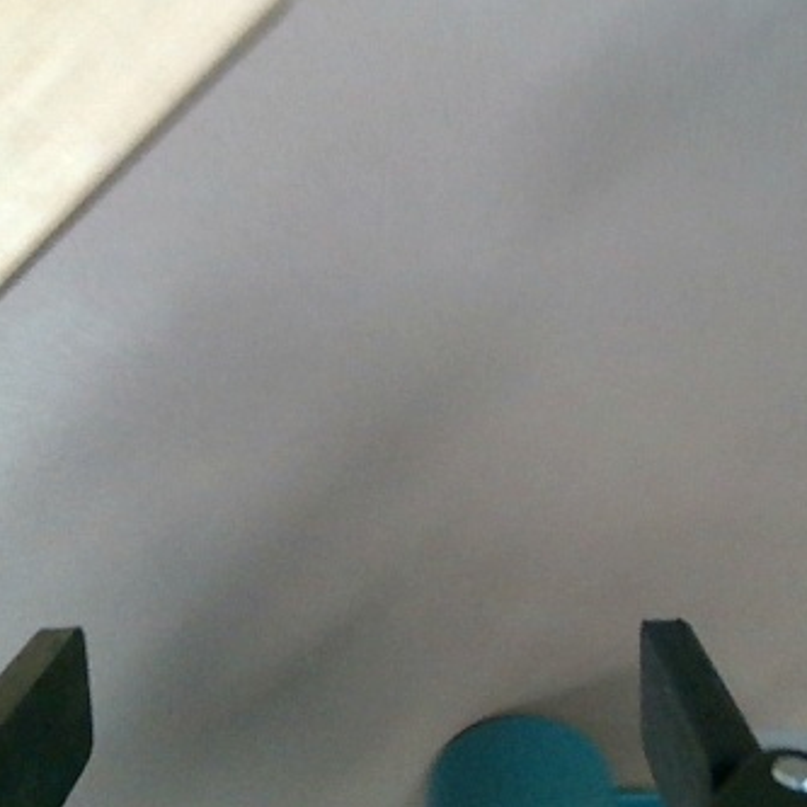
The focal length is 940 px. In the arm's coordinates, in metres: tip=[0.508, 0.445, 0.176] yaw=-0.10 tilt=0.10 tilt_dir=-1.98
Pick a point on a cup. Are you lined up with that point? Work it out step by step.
Cup: pixel (531, 798)
Spot straight below the gripper: (409, 357)
Offset right in the image ~ 0.041 m
Offset up in the image ~ -0.140 m
Image right, in the arm's axes = (cos(yaw), sin(yaw)) = (cos(-0.10), sin(-0.10)) = (0.995, -0.100)
Image up, in the arm's axes = (-sin(yaw), cos(yaw)) = (0.100, 0.995)
Move = offset right * image right + offset up * image up = 0.041 * (0.995, -0.100) + (-0.140) * (0.100, 0.995) = (0.027, -0.143) m
New position = tip + move = (0.508, 0.445) + (0.027, -0.143) = (0.535, 0.302) m
Distance to move = sqrt(0.027**2 + (-0.143)**2) = 0.146 m
Lined up (within 0.02 m)? 0.146 >= 0.02, so no
